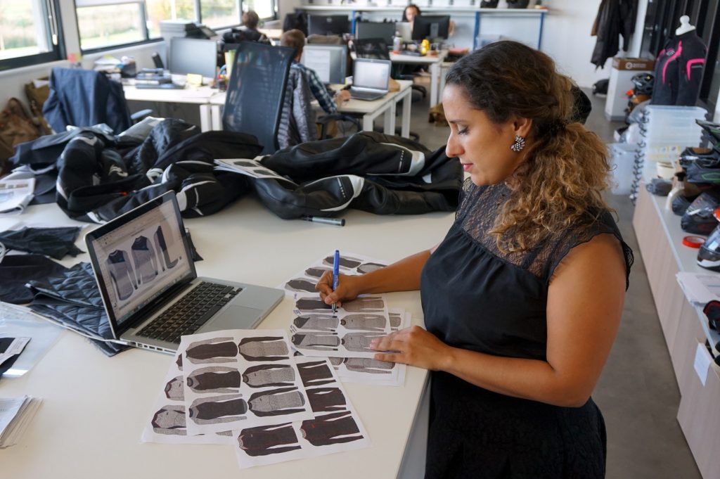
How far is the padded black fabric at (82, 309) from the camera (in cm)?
139.2
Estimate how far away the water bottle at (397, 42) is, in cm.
771.7
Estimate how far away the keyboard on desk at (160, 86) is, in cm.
471.1
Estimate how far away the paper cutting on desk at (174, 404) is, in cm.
105.7
